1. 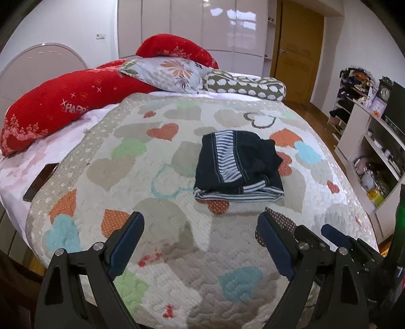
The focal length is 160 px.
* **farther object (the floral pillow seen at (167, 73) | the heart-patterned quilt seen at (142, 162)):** the floral pillow
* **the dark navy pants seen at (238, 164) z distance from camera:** 26cm
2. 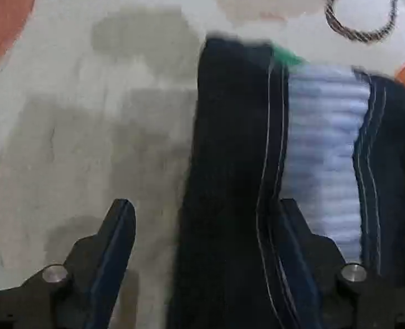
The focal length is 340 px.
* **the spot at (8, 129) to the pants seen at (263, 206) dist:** 13cm
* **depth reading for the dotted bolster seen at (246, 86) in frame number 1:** 65cm
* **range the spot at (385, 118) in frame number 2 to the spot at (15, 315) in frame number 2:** 15cm
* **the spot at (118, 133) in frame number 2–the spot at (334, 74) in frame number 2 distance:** 10cm
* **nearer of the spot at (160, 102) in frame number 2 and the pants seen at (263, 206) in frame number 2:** the pants seen at (263, 206) in frame number 2
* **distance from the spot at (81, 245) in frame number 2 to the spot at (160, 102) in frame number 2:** 10cm
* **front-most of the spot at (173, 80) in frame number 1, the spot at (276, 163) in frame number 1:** the spot at (276, 163) in frame number 1
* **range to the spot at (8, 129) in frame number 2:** 15cm
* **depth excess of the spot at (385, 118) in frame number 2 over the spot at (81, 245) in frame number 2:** 4cm
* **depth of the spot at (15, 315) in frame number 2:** 7cm
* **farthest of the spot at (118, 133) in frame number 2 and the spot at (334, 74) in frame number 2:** the spot at (118, 133) in frame number 2
